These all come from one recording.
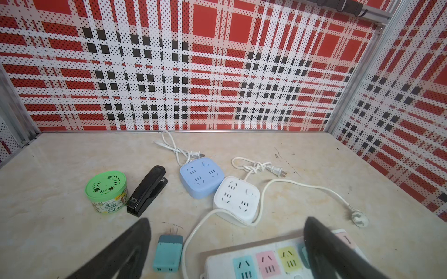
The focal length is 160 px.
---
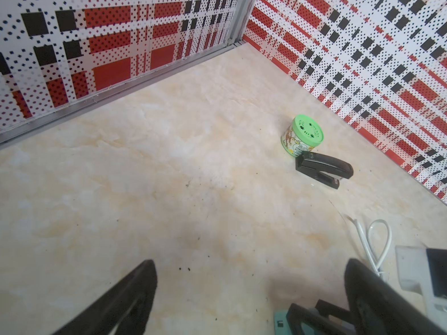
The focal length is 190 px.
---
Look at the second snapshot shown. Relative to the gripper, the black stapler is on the right.
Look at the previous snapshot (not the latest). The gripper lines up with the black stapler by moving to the left.
